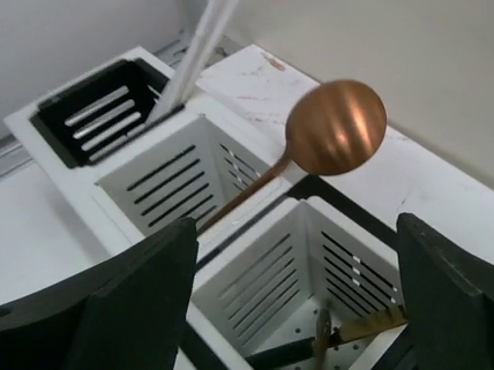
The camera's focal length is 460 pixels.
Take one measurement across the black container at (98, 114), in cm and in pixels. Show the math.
Physical size ≈ 8.5 cm
Edges: (50, 144), (160, 73)
Apparent size = √((160 - 50)² + (144 - 73)²) = 131 px
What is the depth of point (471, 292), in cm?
8.3
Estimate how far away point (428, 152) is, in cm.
42.6
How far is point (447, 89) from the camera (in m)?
0.373
